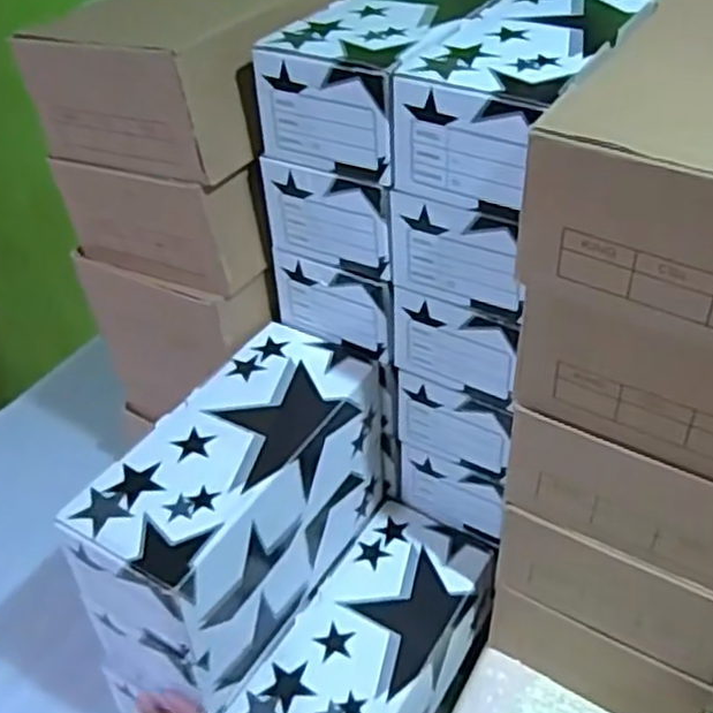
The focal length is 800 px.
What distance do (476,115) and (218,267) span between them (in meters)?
0.281

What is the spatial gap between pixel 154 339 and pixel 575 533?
48.9 centimetres

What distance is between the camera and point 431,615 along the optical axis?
2.441ft

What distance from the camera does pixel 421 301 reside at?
2.175 ft

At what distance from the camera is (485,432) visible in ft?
2.367

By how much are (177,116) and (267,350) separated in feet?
0.763

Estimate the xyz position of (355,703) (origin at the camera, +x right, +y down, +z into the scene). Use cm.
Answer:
(0.0, 28.2, 69.0)

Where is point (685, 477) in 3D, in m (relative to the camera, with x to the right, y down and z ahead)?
(0.226, 0.082, 0.553)

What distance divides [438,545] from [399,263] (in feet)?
0.990

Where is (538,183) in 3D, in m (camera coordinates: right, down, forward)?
(0.107, -0.102, 0.459)

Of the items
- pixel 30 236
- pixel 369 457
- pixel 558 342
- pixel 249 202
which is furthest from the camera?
pixel 30 236

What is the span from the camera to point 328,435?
69.2 centimetres

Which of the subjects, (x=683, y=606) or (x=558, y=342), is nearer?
(x=558, y=342)

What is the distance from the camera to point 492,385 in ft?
2.210

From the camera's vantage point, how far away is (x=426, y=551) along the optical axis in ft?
2.605

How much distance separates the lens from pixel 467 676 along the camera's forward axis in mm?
815

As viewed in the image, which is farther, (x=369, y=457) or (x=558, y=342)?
(x=369, y=457)

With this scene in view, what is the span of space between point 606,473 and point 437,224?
22.1 centimetres

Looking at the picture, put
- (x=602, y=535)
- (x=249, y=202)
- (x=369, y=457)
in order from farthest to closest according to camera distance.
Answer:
1. (x=369, y=457)
2. (x=249, y=202)
3. (x=602, y=535)

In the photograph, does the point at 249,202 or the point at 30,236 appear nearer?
the point at 249,202

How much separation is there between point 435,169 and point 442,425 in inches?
10.38

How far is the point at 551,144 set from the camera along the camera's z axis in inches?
17.34

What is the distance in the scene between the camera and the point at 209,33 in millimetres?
590
